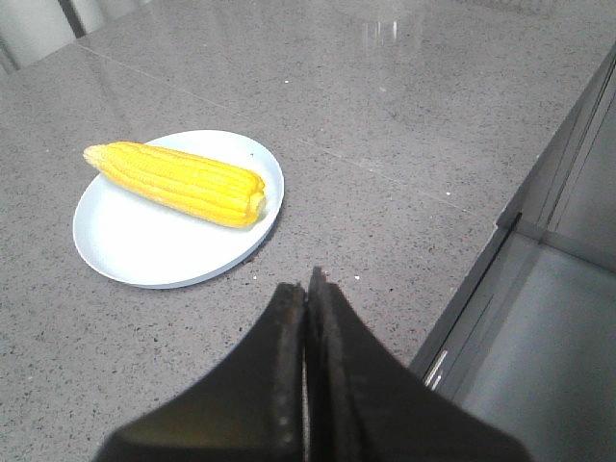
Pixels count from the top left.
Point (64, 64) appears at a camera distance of 64.5 cm.
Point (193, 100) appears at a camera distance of 55.4 cm.
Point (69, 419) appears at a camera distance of 31.4 cm.
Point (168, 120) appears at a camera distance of 53.3 cm.
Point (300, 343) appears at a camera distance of 9.3 cm.
